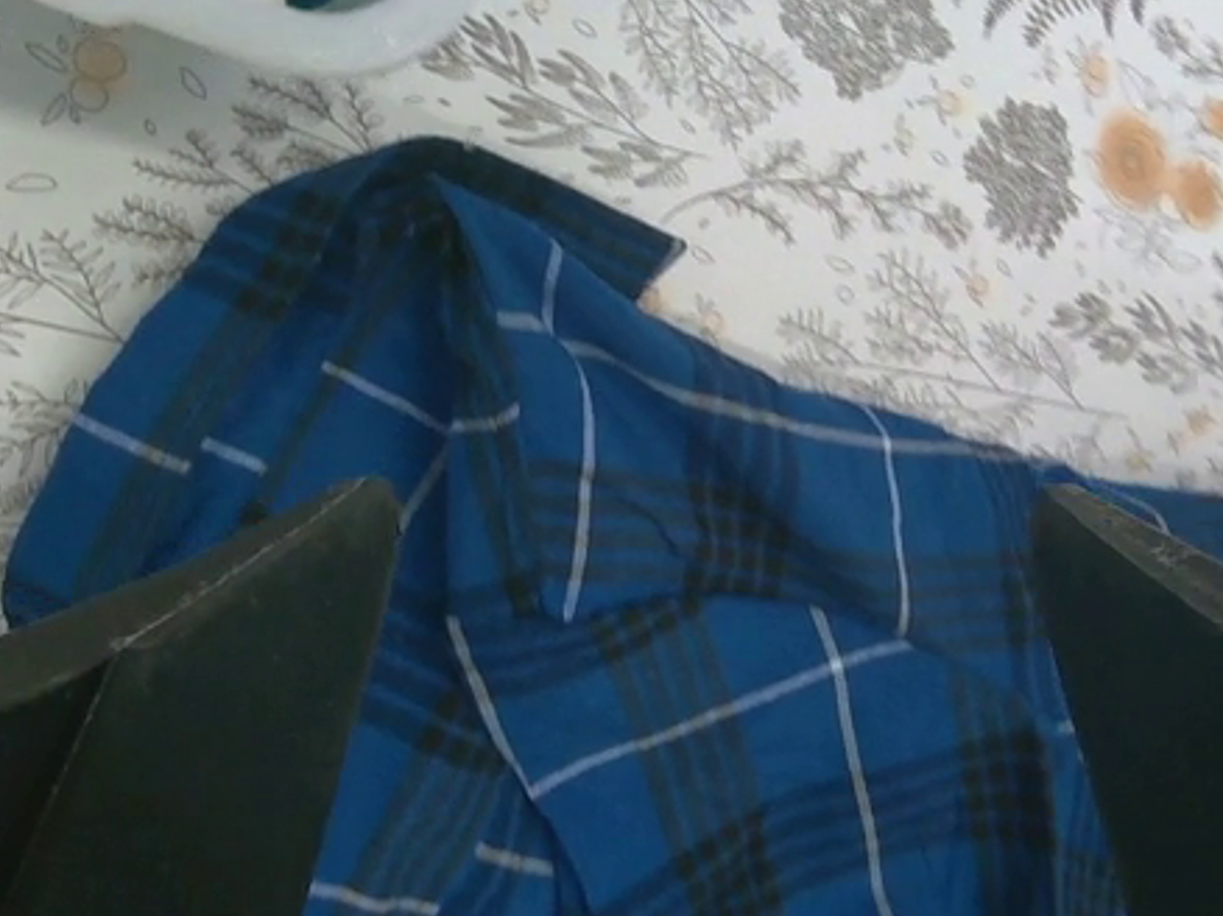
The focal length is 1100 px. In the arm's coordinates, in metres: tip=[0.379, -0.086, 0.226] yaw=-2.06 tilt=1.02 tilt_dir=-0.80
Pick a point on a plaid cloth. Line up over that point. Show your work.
Plaid cloth: pixel (716, 758)
Spot straight below the gripper: (431, 482)
Gap right in the picture ≈ 0.094 m
Gap up in the picture ≈ -0.088 m
Picture right, in the arm's axes = (cos(yaw), sin(yaw)) = (cos(-2.06), sin(-2.06)) = (-0.470, -0.883)
Picture up, in the arm's axes = (-sin(yaw), cos(yaw)) = (0.883, -0.470)
Move = gap right * picture right + gap up * picture up = 0.094 * (-0.470, -0.883) + (-0.088) * (0.883, -0.470) = (-0.122, -0.042) m
New position = tip + move = (0.379, -0.086) + (-0.122, -0.042) = (0.257, -0.128) m
Length of the move = sqrt((-0.122)^2 + (-0.042)^2) = 0.129 m
Lined up to begin with (within 0.02 m)? 0.129 >= 0.02, so no
